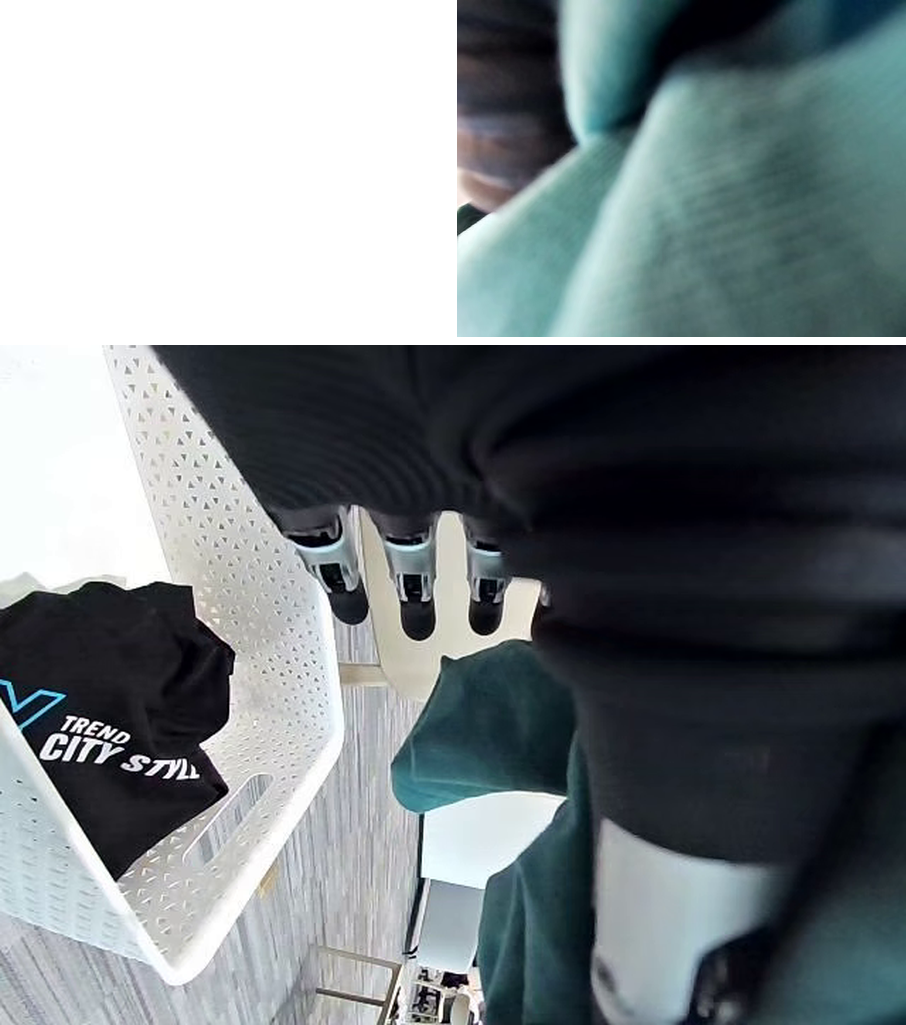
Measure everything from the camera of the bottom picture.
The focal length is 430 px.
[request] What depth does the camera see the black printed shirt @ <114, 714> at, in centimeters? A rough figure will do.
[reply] 25 centimeters
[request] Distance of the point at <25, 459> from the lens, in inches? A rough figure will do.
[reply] 9 inches
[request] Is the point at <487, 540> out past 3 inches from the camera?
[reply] yes
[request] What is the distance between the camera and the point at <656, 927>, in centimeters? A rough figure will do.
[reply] 6 centimeters
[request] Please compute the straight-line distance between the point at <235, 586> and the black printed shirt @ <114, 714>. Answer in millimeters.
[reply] 131 millimeters
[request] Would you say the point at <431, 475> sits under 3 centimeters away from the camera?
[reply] no
